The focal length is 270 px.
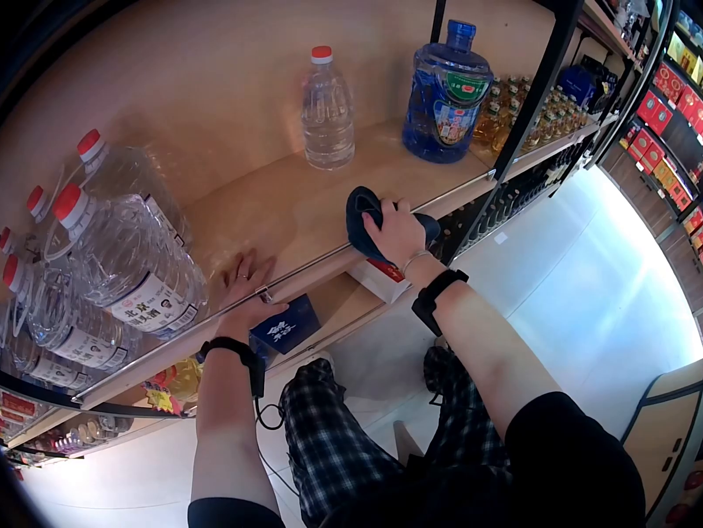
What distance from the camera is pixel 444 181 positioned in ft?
1.866

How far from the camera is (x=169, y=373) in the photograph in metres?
0.593

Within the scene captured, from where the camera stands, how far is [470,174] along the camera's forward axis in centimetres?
58.0

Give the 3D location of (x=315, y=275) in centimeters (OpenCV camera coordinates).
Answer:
(-6.4, 2.0, 47.5)

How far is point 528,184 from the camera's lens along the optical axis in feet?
4.032

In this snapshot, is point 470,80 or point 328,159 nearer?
point 470,80

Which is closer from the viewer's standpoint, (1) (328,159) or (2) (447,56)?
(2) (447,56)

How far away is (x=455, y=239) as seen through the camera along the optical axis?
986 millimetres

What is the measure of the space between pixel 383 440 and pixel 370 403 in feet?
0.561

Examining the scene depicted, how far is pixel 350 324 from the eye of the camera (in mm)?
969

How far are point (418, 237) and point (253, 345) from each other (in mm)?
654

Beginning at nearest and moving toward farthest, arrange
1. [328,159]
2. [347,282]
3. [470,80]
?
[470,80] → [328,159] → [347,282]

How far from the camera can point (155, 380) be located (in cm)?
59.5

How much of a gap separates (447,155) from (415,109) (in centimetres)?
15.3

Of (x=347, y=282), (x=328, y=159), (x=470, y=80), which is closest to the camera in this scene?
(x=470, y=80)

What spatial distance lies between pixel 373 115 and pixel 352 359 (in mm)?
896

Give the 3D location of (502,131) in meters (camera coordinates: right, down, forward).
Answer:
(0.405, -0.356, 0.581)

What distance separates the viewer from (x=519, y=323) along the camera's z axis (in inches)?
48.44

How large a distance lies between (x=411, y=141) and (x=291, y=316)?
559 mm

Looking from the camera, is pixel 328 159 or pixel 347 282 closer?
pixel 328 159

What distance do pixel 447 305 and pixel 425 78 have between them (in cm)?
45.2

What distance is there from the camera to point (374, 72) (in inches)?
21.25

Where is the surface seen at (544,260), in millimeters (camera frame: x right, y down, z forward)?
(1241, -14, 1415)
